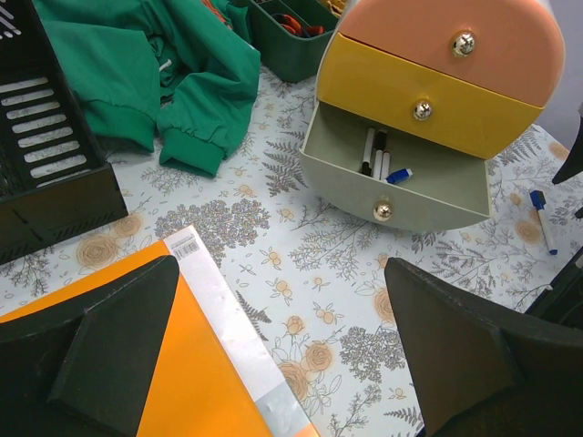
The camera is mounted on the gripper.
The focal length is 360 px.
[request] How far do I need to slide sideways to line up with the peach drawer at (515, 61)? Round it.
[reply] 21 centimetres to the right
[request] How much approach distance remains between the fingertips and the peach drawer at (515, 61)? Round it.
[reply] about 24 centimetres
